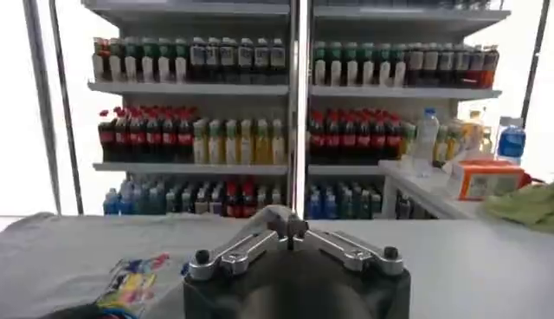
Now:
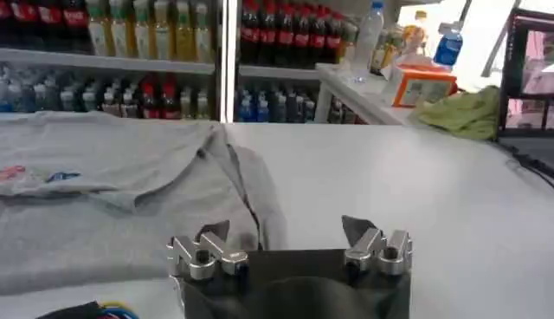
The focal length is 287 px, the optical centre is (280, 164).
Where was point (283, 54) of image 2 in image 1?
[347, 154]
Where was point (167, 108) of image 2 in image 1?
[246, 204]
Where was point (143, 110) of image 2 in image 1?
[226, 206]
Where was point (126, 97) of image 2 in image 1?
[214, 196]
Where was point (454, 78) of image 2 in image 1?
[522, 170]
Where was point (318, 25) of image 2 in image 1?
[377, 128]
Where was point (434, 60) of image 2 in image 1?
[498, 153]
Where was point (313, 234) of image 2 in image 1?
out of view
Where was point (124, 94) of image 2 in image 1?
[212, 193]
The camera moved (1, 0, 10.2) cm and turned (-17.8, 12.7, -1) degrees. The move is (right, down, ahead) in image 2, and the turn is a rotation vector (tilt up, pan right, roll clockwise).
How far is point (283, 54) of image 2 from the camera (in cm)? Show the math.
Same point in image 1: (347, 154)
Lens distortion: small
With the camera's turn undone = (347, 154) rotated by (17.8, -12.7, 1) degrees = (285, 63)
Parallax in y = 63 - 54 = 9 px, too small to triangulate
Depth by eye ≈ 119.9 cm
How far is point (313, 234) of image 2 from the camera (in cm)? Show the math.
Same point in image 1: out of view, so can't triangulate
Depth by eye ≈ 28.4 cm
